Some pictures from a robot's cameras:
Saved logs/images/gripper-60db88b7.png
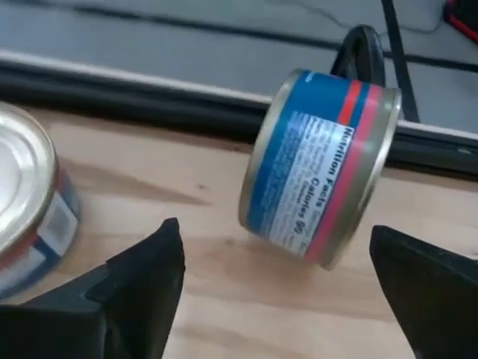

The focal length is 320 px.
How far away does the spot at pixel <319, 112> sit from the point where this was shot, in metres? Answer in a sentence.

Along the camera's viewing axis, the spot at pixel <319, 112> is 0.125 m out.

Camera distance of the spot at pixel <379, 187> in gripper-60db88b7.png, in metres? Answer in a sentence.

From where the picture was taken, the spot at pixel <379, 187> in gripper-60db88b7.png is about 0.201 m away.

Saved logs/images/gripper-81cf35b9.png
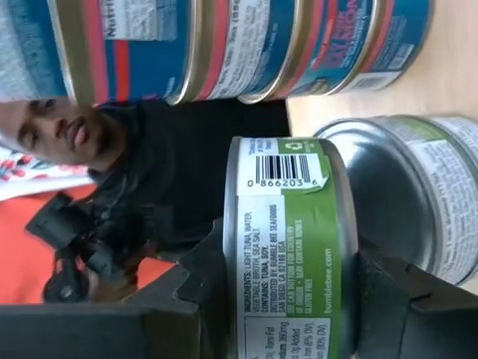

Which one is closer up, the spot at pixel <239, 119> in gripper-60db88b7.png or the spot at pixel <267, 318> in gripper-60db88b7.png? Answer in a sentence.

Out of the spot at pixel <239, 119> in gripper-60db88b7.png and the spot at pixel <267, 318> in gripper-60db88b7.png, closest to the camera is the spot at pixel <267, 318> in gripper-60db88b7.png.

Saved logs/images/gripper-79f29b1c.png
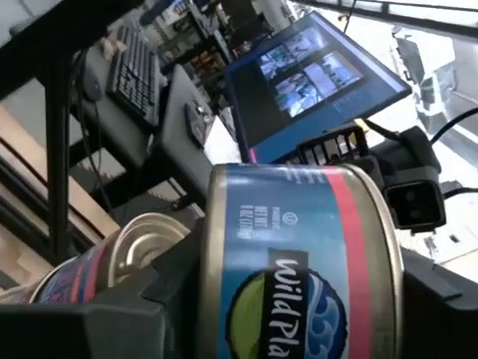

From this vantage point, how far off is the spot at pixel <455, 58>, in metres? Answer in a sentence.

Relative to the camera, the spot at pixel <455, 58> sits at a depth of 3.284 m.

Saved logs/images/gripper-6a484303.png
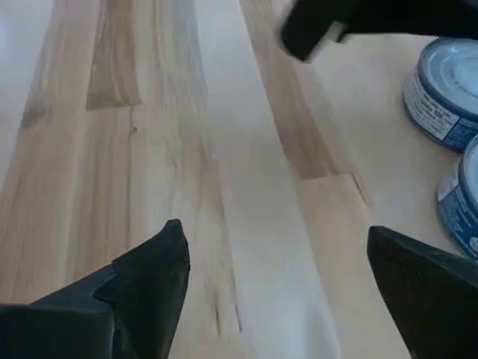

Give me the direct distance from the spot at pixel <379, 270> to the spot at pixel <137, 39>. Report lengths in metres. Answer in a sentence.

The spot at pixel <379, 270> and the spot at pixel <137, 39> sit about 0.270 m from each other.

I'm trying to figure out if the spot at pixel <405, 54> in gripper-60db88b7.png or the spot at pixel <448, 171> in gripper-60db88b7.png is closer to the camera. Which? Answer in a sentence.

In the depth comparison of the spot at pixel <405, 54> in gripper-60db88b7.png and the spot at pixel <448, 171> in gripper-60db88b7.png, the closer one is the spot at pixel <448, 171> in gripper-60db88b7.png.

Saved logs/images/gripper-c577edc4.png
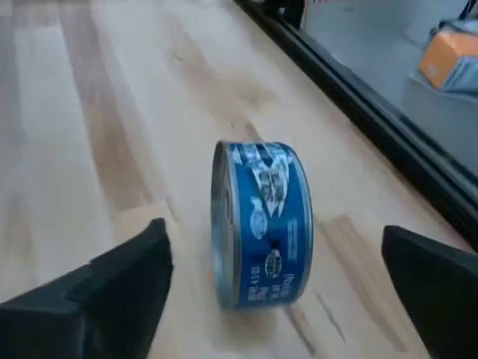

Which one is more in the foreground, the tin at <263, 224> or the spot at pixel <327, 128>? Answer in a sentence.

Of the tin at <263, 224> and the spot at pixel <327, 128>, the camera is closer to the tin at <263, 224>.

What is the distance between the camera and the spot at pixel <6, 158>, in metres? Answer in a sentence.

Seen from the camera, the spot at pixel <6, 158> lies at a depth of 0.235 m.

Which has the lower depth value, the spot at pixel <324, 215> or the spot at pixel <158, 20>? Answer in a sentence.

The nearer to the camera, of the spot at pixel <324, 215> and the spot at pixel <158, 20>, is the spot at pixel <324, 215>.

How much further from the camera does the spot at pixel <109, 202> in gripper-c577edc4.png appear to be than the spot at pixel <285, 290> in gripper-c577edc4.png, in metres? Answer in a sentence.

Depth-wise, the spot at pixel <109, 202> in gripper-c577edc4.png exceeds the spot at pixel <285, 290> in gripper-c577edc4.png by 0.081 m.

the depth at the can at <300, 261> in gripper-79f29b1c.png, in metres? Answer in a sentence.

The can at <300, 261> in gripper-79f29b1c.png lies at roughly 0.072 m from the camera.

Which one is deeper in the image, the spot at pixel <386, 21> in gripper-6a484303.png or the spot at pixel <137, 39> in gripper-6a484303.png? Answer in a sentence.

Between the spot at pixel <386, 21> in gripper-6a484303.png and the spot at pixel <137, 39> in gripper-6a484303.png, the one that lies farther from the camera is the spot at pixel <137, 39> in gripper-6a484303.png.

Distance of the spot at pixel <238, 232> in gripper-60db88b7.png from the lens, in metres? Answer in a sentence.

The z-distance from the camera to the spot at pixel <238, 232> in gripper-60db88b7.png is 0.180 m.

